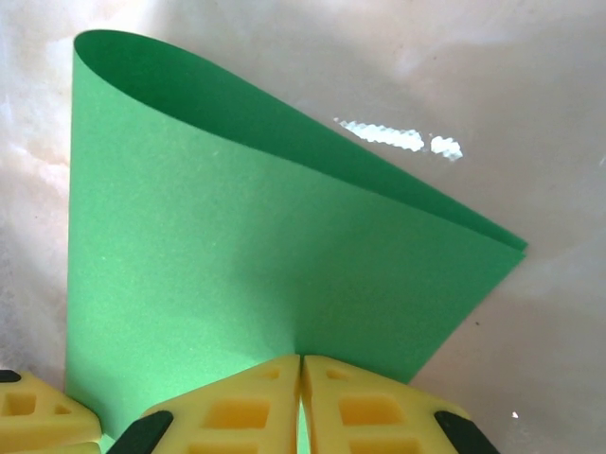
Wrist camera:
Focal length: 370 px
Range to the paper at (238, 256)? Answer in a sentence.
From the viewpoint of this photo, the paper at (238, 256) is 3.3 inches away.
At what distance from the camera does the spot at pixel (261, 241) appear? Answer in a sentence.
Relative to the camera, the spot at pixel (261, 241) sits at a depth of 3.1 inches.
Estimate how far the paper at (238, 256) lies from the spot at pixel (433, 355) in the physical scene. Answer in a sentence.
The estimated distance from the paper at (238, 256) to the spot at pixel (433, 355) is 1.8 inches.
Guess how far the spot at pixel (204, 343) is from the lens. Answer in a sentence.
The estimated depth of the spot at pixel (204, 343) from the camera is 3.9 inches.
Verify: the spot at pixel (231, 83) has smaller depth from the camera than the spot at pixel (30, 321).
Yes.
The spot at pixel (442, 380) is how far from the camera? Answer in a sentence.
The distance from the camera to the spot at pixel (442, 380) is 3.0 inches.
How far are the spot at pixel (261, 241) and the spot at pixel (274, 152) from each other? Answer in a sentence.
The spot at pixel (261, 241) and the spot at pixel (274, 152) are 0.7 inches apart.
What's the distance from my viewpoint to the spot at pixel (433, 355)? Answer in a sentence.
The spot at pixel (433, 355) has a depth from the camera of 3.0 inches.
